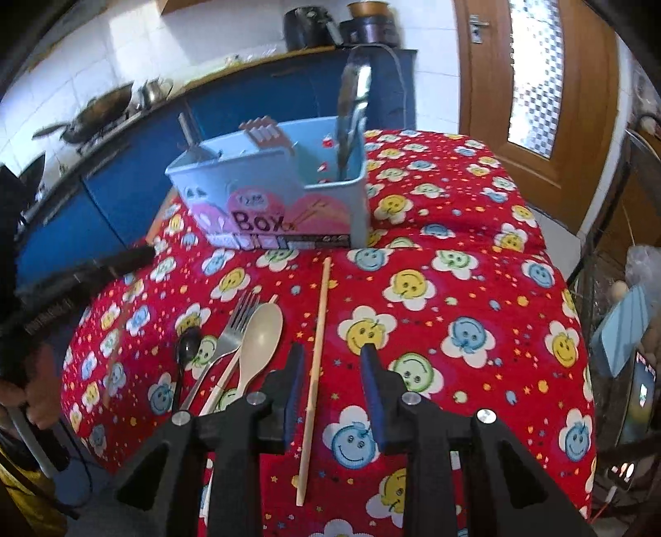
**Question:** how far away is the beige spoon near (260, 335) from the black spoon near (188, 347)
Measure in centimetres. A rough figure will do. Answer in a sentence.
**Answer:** The distance is about 8 cm.

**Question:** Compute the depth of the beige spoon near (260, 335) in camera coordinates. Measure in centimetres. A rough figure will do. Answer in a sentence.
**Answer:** That's 18 cm.

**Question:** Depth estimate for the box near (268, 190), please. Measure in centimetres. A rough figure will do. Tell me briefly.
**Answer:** Depth: 19 cm.

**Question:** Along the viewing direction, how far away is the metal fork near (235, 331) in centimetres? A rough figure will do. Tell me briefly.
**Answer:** Roughly 19 cm from the viewpoint.

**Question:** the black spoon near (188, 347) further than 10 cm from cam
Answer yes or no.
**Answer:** yes

